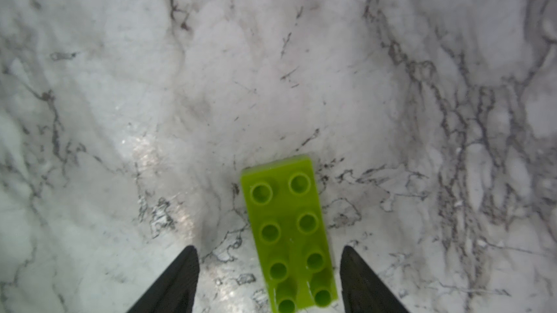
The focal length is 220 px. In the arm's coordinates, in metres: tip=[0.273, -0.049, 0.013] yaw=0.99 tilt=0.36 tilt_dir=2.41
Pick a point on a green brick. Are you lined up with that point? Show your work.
Green brick: at (290, 231)
Where the gripper would land: (265, 257)
Error right in the picture ≈ 0.011 m
Error up in the picture ≈ 0.011 m
Picture right, in the arm's axes = (cos(yaw), sin(yaw)) = (cos(0.99), sin(0.99)) = (0.549, 0.836)
Picture up, in the arm's axes = (-sin(yaw), cos(yaw)) = (-0.836, 0.549)
Move = error right × picture right + error up × picture up = 0.011 × (0.549, 0.836) + 0.011 × (-0.836, 0.549) = (-0.003, 0.015) m
Goal = tip + move = (0.273, -0.049) + (-0.003, 0.015) = (0.270, -0.034) m
Distance to move = √((-0.003)² + 0.015²) = 0.015 m
Lined up (within 0.02 m)? 0.015 < 0.02, so yes
